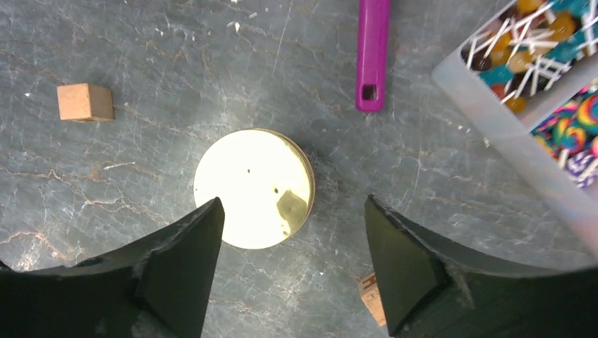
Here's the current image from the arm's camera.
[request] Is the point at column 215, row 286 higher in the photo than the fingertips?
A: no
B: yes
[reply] A
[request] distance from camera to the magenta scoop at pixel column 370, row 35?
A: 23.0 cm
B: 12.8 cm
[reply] A
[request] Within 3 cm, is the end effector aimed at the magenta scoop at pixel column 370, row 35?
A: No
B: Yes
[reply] A
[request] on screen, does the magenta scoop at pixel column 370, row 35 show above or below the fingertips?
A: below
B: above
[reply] B
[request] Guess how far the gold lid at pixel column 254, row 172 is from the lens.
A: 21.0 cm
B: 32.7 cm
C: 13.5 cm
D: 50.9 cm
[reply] A
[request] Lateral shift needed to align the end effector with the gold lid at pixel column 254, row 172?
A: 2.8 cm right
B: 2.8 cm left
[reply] B
